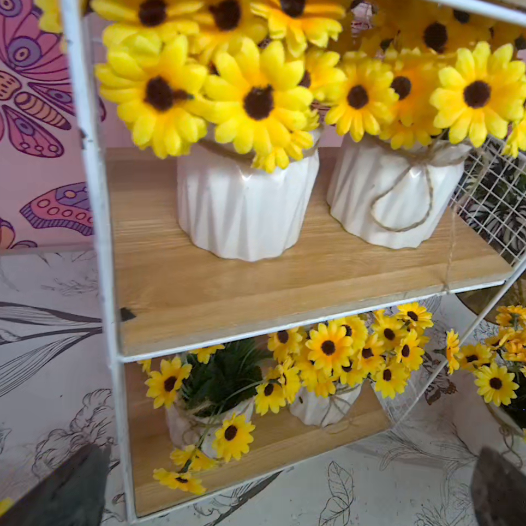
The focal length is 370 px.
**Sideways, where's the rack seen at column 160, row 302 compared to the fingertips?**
7.2 centimetres left, approximately.

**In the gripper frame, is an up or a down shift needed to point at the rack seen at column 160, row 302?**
You'd move down.

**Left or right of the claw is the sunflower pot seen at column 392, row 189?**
Should be right.

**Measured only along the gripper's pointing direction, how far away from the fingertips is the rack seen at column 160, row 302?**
Still 11.1 centimetres.

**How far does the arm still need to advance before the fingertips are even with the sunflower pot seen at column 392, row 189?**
I'd say 18.1 centimetres.

